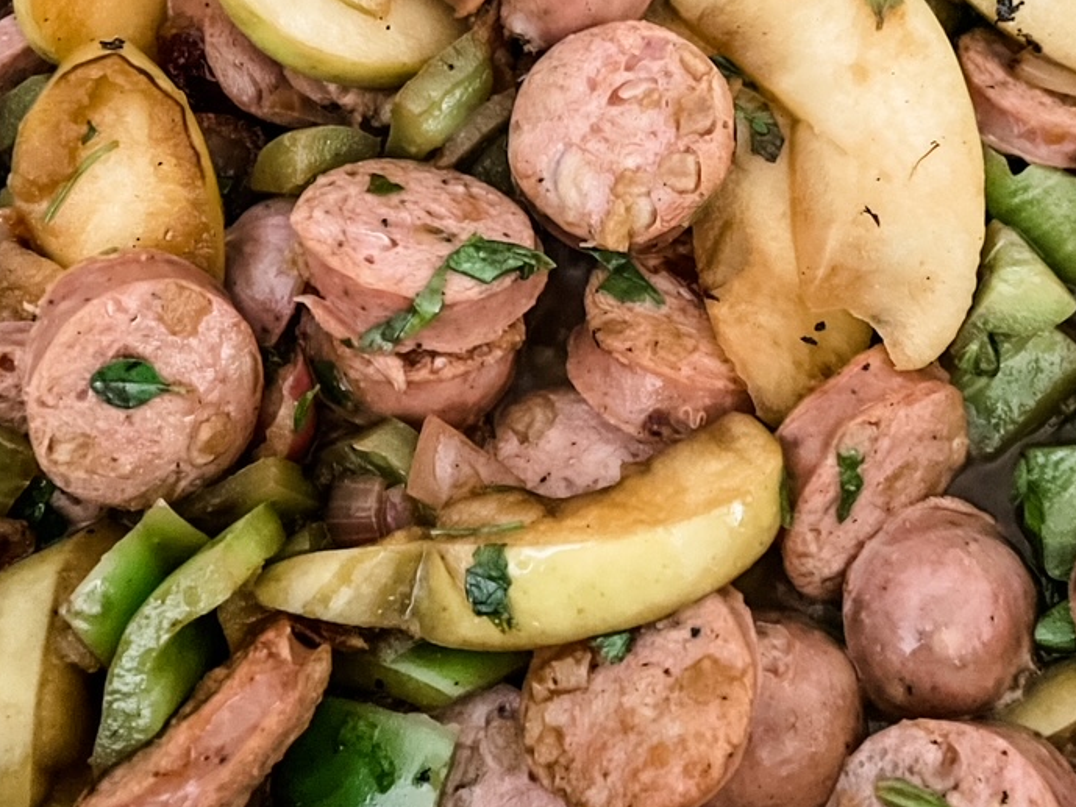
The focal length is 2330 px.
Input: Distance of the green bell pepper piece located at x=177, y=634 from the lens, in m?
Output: 0.232 m
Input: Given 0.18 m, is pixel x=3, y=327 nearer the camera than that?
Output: no
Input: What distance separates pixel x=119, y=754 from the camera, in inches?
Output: 9.1 in
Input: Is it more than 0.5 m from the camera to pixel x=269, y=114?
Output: no
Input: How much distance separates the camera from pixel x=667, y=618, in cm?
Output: 23.7 cm
